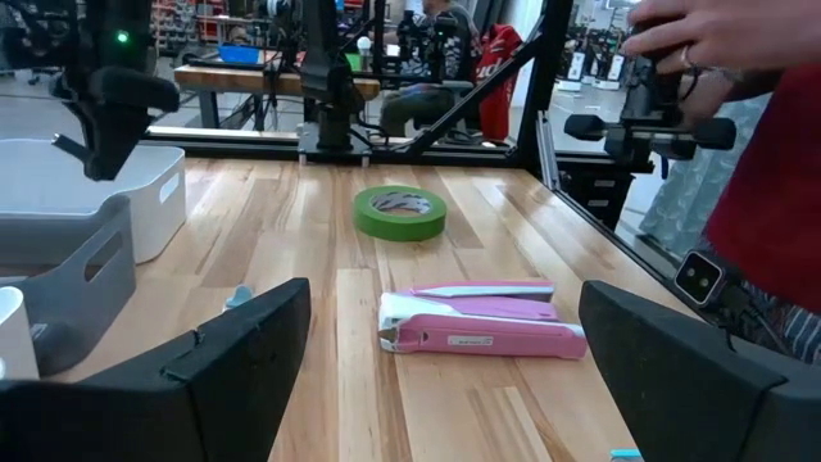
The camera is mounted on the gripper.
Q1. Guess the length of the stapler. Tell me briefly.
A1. The longest side of the stapler is approximately 6.0 inches.

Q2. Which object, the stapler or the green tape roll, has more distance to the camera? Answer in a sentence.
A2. Of the stapler and the green tape roll, the one farther from the camera is the green tape roll.

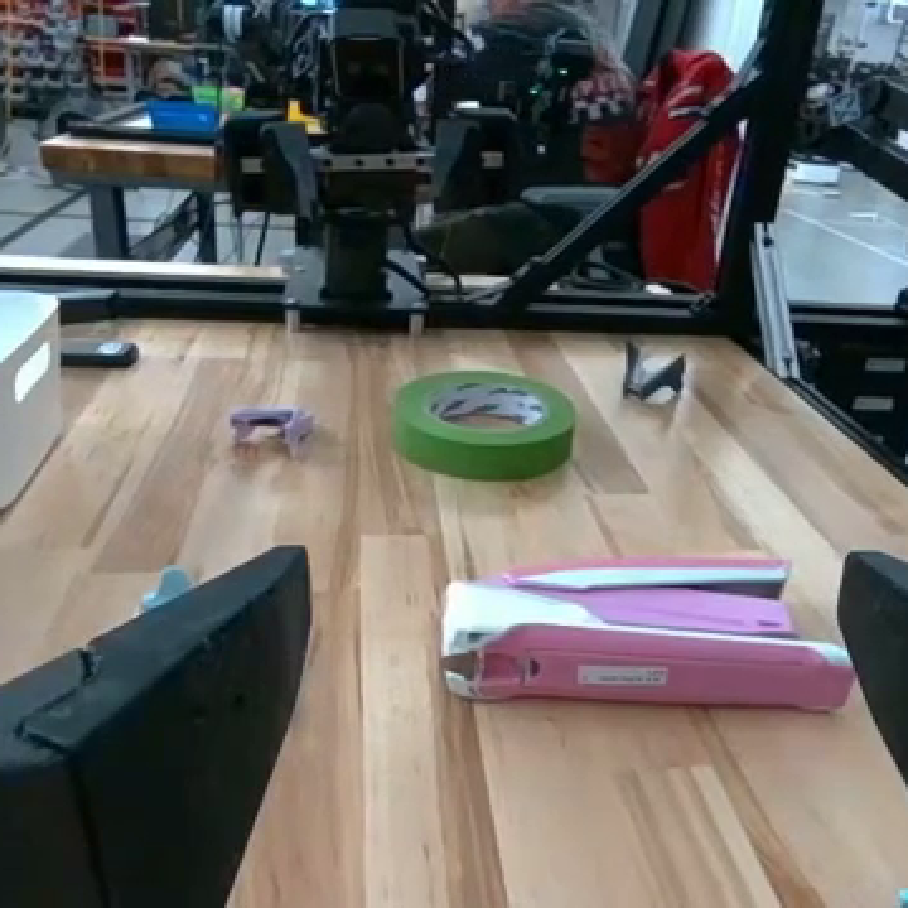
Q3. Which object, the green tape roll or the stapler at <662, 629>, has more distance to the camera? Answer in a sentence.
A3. Of the green tape roll and the stapler at <662, 629>, the one farther from the camera is the green tape roll.

